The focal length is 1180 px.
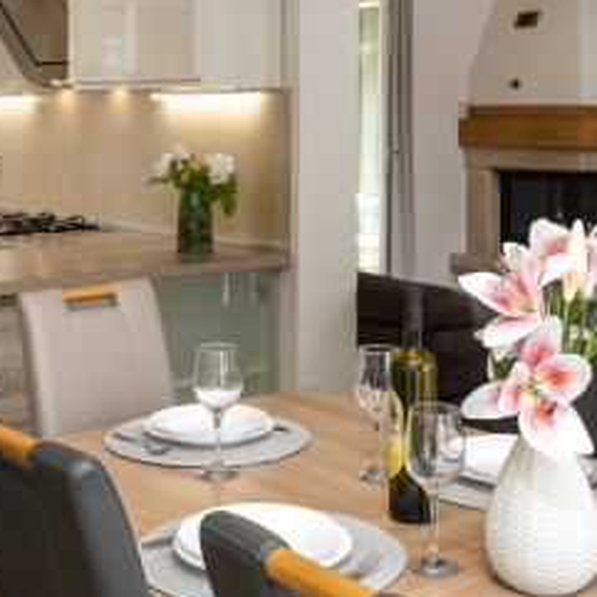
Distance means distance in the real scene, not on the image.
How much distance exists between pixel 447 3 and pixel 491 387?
22.9 ft

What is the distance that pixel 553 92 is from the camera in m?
7.76

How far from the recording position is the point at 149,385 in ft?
8.26

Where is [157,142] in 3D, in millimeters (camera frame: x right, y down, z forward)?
(-550, -609, 4552)

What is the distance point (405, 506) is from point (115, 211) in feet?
10.8

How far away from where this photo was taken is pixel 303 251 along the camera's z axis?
389 cm

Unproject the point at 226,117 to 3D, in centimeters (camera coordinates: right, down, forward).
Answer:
(-26, -64, 415)

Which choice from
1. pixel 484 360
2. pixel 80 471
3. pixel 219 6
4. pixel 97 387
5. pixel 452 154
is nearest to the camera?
pixel 80 471

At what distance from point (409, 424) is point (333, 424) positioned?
2.57 ft

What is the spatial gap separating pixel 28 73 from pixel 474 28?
4320 millimetres

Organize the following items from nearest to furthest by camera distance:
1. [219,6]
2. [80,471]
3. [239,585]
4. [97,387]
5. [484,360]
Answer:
[239,585]
[80,471]
[97,387]
[219,6]
[484,360]

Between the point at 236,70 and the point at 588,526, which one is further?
the point at 236,70

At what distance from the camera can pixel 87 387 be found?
2399 millimetres

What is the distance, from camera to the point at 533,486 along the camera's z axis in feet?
4.84

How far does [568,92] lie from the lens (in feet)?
25.2

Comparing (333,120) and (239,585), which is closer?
(239,585)

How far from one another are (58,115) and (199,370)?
11.4 ft

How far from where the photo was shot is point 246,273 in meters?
3.90

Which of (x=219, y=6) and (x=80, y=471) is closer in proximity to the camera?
(x=80, y=471)

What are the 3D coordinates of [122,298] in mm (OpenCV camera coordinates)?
(-374, -2, 2515)

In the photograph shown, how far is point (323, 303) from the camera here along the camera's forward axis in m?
3.97

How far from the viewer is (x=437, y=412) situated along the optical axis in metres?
1.50

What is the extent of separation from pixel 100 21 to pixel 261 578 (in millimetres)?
3449
